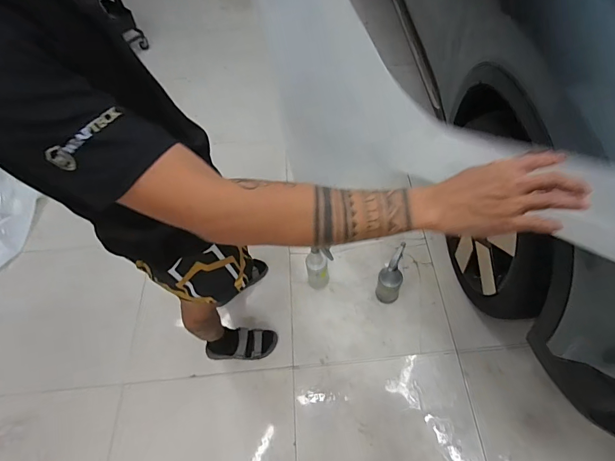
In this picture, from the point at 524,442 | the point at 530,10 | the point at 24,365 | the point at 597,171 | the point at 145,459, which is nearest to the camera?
the point at 597,171

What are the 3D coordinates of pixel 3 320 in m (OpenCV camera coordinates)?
(-1.150, 0.346, 1.545)

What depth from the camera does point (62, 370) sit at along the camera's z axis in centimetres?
151.4

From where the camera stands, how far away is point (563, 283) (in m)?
0.85

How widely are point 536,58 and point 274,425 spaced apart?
4.344ft

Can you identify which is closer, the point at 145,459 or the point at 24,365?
the point at 145,459

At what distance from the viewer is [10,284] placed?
1.56m

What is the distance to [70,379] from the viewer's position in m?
1.49

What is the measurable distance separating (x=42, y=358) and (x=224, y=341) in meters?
0.74

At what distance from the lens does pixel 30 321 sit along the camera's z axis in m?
1.56

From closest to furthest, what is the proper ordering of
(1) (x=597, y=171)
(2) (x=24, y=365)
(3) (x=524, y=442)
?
(1) (x=597, y=171)
(3) (x=524, y=442)
(2) (x=24, y=365)

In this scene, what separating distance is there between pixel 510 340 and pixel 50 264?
176.4cm

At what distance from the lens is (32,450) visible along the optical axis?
1.41 meters

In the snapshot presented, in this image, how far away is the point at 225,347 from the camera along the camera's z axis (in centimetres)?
137.2

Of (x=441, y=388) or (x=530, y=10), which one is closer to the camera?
(x=530, y=10)

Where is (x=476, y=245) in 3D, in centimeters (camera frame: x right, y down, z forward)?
(59.0, 5.5, 127.4)

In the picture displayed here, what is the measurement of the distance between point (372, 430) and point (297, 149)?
37.59 inches

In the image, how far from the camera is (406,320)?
4.693ft

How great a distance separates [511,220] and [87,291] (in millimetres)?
1619

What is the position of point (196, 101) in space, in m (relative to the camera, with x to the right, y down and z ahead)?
(-0.621, -0.738, 2.225)

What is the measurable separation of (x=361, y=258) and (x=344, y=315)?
0.25 meters

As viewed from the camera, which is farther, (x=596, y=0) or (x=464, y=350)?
(x=464, y=350)

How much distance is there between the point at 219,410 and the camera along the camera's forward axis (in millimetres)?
1352
